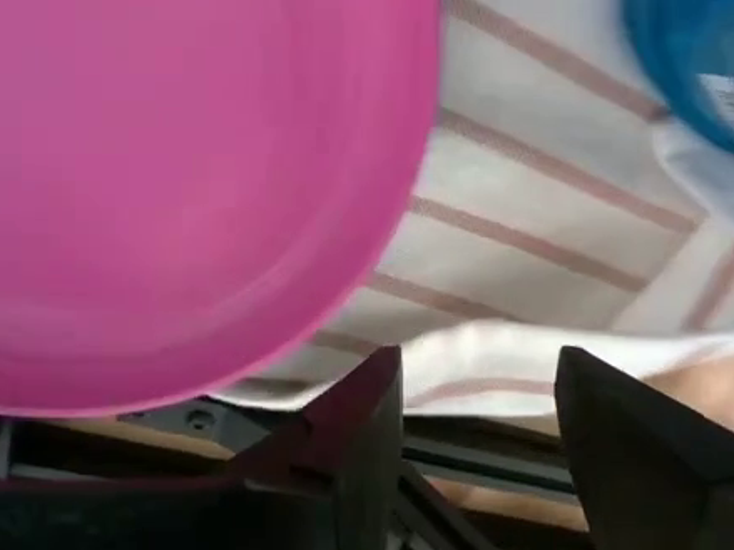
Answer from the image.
From where the camera stands, is the spot at x=296, y=360 or the spot at x=147, y=199 closer?
spot at x=147, y=199
how far away is the spot at x=559, y=438 from the camera in this shot
Measure in centimetres. Digits only.
23.9
Compute the depth of the spot at x=577, y=112 in camera coordinates. Measure in centimetres. Digits only.
17.4
Calculate the distance from the spot at x=587, y=71 to the spot at x=296, y=360. Measure in centimetres. Digits only.
15.0
How far would I have to move to get from the spot at x=577, y=112 to the spot at x=559, y=438 in a straight line, in centimetres? Digits only.
14.6
What's the z-distance of the spot at x=81, y=470 from the camera, in centimetres? Digits only.
21.6
